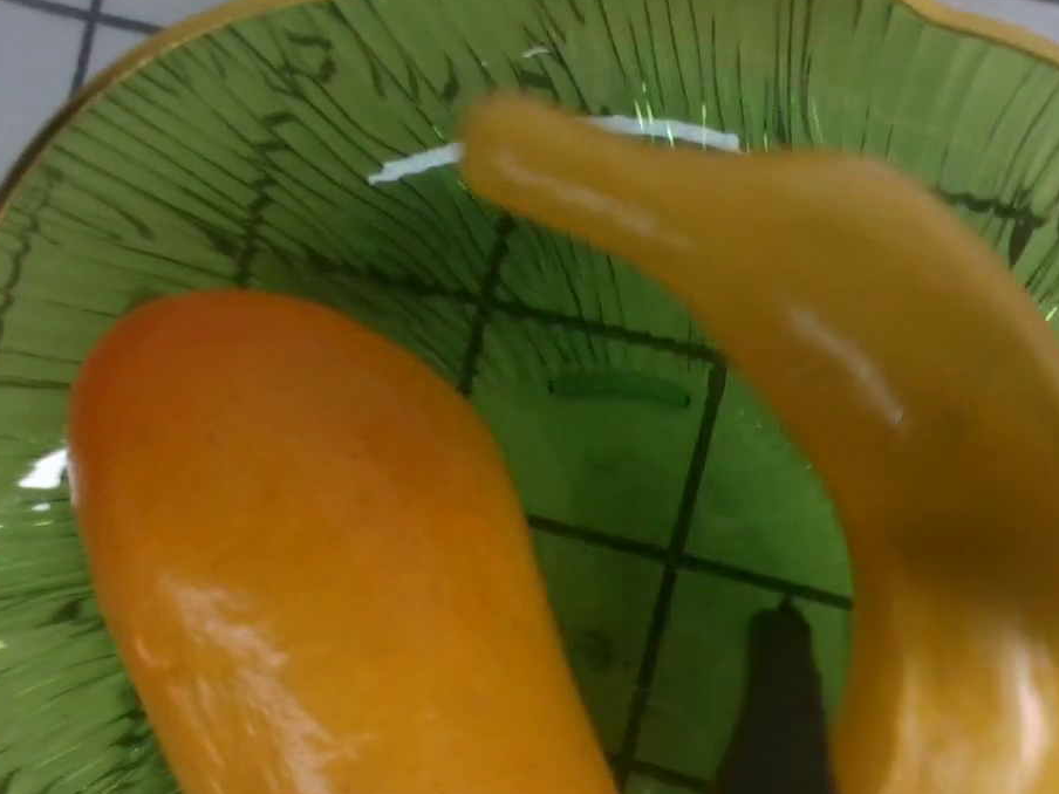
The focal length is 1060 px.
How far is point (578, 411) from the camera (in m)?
0.215
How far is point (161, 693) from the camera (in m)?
0.164
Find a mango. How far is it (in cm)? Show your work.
Location: (303, 556)
Edge pixels: (123, 657), (525, 521)
Span in pixels = sqrt((525 - 123)^2 + (657 - 521)^2) = 424 px
Real span ≈ 6.6 cm
Depth = focal length * real span / span in pixels = 1060 * 6.6 / 424 = 16.5 cm
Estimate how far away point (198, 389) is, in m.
0.160
